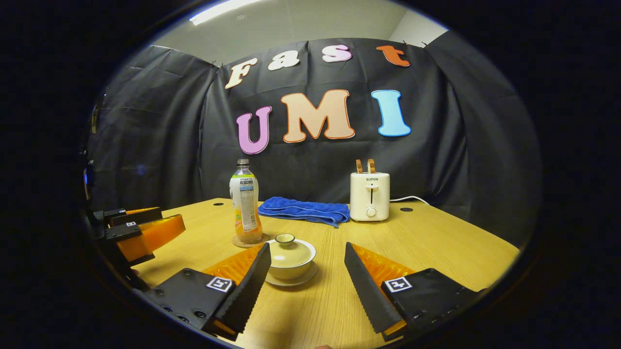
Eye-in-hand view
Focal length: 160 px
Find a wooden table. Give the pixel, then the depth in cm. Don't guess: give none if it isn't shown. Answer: <436, 242>, 24.1 cm
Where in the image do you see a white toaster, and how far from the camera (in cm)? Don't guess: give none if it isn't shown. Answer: <369, 196>, 43.4 cm
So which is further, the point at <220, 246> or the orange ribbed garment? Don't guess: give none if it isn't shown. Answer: none
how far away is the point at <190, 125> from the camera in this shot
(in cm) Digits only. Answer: 86.9
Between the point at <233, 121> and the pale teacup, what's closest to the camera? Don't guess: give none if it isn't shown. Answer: pale teacup
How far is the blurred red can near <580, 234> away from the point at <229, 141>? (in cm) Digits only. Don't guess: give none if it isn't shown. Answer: none
